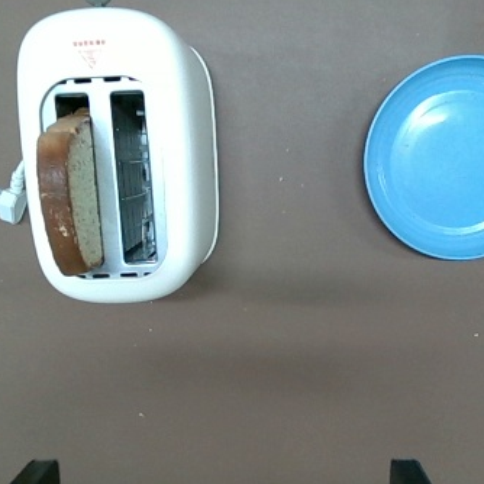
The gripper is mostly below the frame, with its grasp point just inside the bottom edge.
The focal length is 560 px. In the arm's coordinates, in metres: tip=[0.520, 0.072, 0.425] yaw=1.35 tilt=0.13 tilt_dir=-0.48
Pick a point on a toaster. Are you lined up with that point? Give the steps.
Toaster: pixel (177, 122)
Going straight down, the gripper lands at: (267, 230)
Error right in the image ≈ -0.061 m
Error up in the image ≈ 0.108 m
Image right, in the arm's axes = (cos(yaw), sin(yaw)) = (cos(1.35), sin(1.35)) = (0.219, 0.976)
Image up, in the arm's axes = (-sin(yaw), cos(yaw)) = (-0.976, 0.219)
Move = error right × image right + error up × image up = -0.061 × (0.219, 0.976) + 0.108 × (-0.976, 0.219) = (-0.119, -0.036) m
New position = tip + move = (0.520, 0.072) + (-0.119, -0.036) = (0.401, 0.036) m
Distance to move = √((-0.119)² + (-0.036)²) = 0.124 m
Lined up (within 0.02 m)? 0.124 ≥ 0.02, so no
